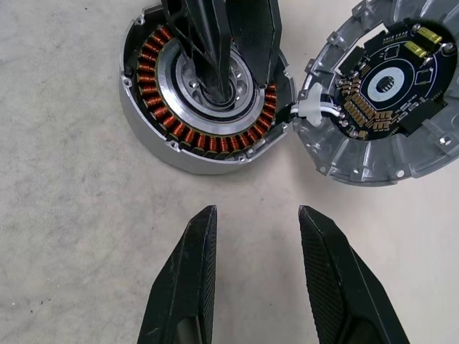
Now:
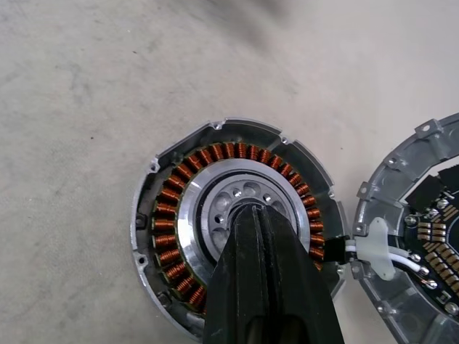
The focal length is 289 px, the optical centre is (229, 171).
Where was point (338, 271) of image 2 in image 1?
[283, 128]
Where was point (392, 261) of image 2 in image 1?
[321, 112]
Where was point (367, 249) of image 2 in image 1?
[305, 107]
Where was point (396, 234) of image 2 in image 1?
[327, 93]
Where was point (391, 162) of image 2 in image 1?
[332, 39]
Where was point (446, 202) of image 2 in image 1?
[364, 64]
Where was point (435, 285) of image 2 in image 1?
[347, 123]
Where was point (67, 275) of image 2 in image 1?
[69, 107]
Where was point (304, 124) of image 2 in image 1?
hidden
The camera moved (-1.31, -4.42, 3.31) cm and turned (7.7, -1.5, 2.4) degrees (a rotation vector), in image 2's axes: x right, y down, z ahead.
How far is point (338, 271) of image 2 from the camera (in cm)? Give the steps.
In image 1: (283, 128)
Lens distortion: small
Without the rotation = (283, 128) rotated by (-7.7, 1.5, -2.4) degrees = (289, 165)
Parallax in y = 165 - 271 = -106 px
Pixels from centre = 165 - 171 = -6 px
Depth = (focal length * move down - pixels from centre * move ahead) / parallax = (289 * (-4.42) - (-6) * 3.31) / (-106) = (-1277.38 - (-19.86)) / (-106) = -1257.52 / (-106) = 11.9 cm
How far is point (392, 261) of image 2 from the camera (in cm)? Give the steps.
In image 1: (321, 112)
Lens distortion: small
Without the rotation = (321, 112) rotated by (-7.7, 1.5, -2.4) degrees = (326, 147)
Parallax in y = 147 - 261 = -114 px
Pixels from centre = 147 - 171 = -24 px
Depth = (focal length * move down - pixels from centre * move ahead) / parallax = (289 * (-4.42) - (-24) * 3.31) / (-114) = (-1277.38 - (-79.44)) / (-114) = -1197.94 / (-114) = 10.5 cm
